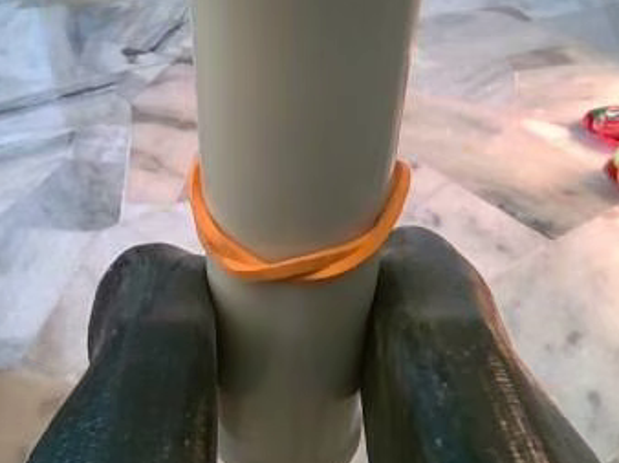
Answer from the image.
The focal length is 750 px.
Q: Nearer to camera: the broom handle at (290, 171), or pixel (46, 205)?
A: The broom handle at (290, 171)
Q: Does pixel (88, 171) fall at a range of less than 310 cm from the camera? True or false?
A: True
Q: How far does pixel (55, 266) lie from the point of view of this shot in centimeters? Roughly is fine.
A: 127 cm
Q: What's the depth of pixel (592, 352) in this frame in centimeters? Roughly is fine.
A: 109 cm
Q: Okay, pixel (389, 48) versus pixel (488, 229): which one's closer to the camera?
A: Pixel (389, 48)
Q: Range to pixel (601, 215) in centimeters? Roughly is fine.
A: 134 cm
